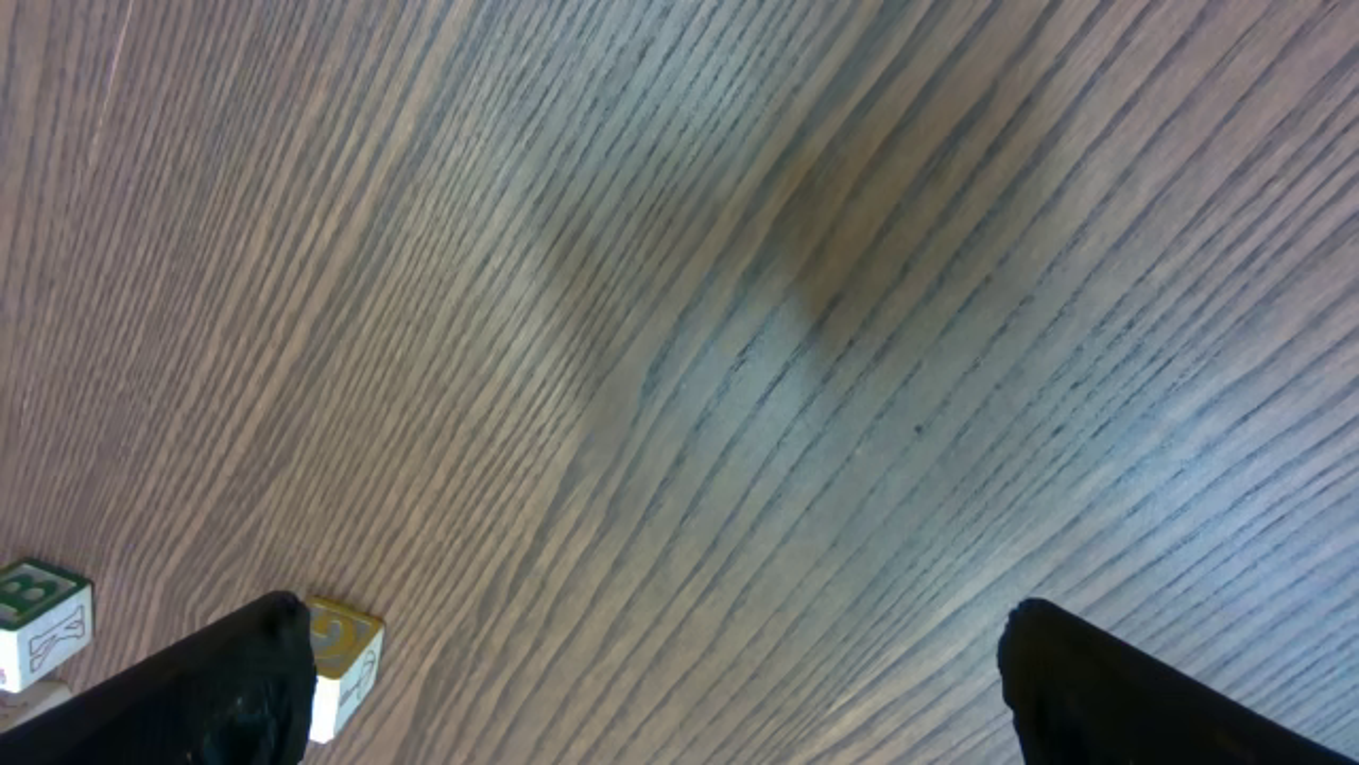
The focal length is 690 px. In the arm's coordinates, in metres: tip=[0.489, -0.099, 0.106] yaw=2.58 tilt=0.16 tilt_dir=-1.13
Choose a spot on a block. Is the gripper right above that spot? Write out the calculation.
Block: at (45, 593)
Where the gripper would land: (725, 373)
Error right in the picture ≈ -0.255 m
Error up in the picture ≈ -0.099 m
Picture right, in the arm's axes = (cos(yaw), sin(yaw)) = (cos(2.58), sin(2.58)) = (-0.846, 0.533)
Picture up, in the arm's axes = (-sin(yaw), cos(yaw)) = (-0.533, -0.846)
Move = error right · picture right + error up · picture up = -0.255 · (-0.846, 0.533) + (-0.099) · (-0.533, -0.846) = (0.268, -0.052) m
New position = tip + move = (0.489, -0.099) + (0.268, -0.052) = (0.757, -0.151) m
Distance to move = √(0.268² + (-0.052)²) = 0.273 m
Lined up (within 0.02 m)? 0.273 ≥ 0.02, so no
